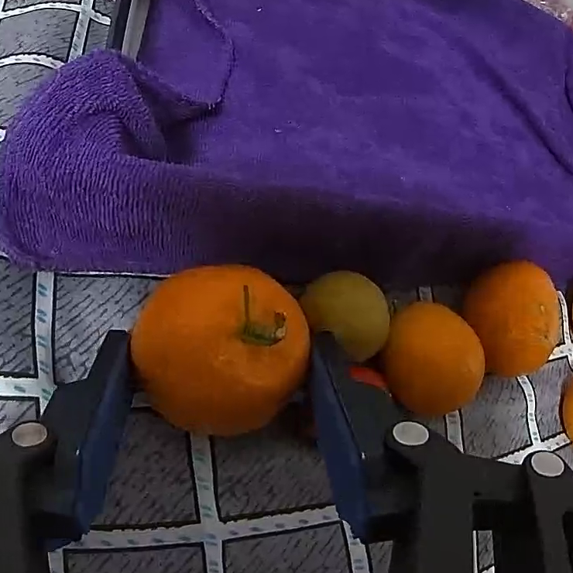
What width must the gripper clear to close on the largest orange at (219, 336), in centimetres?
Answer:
~4.0cm
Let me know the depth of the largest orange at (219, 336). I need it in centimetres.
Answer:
~9.7cm
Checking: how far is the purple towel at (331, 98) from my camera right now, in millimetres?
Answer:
~193mm
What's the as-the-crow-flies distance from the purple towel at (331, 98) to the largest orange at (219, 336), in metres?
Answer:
~0.131m
